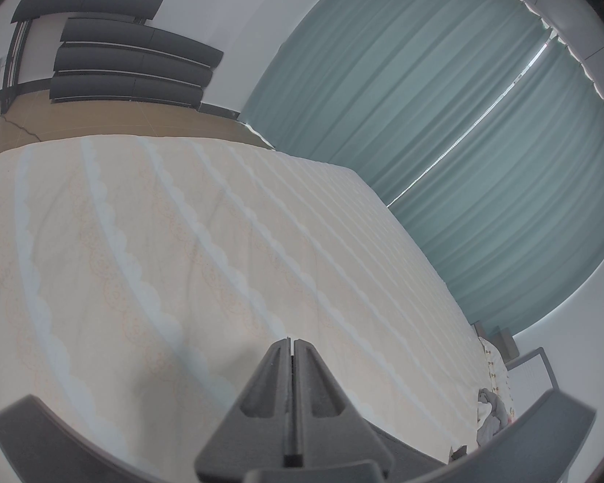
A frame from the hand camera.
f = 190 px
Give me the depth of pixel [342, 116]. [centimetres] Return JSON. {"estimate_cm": 131.5}
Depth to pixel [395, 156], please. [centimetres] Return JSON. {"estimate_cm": 121.1}
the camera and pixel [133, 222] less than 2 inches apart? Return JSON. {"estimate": false}
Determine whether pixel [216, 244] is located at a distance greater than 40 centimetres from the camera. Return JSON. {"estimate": false}
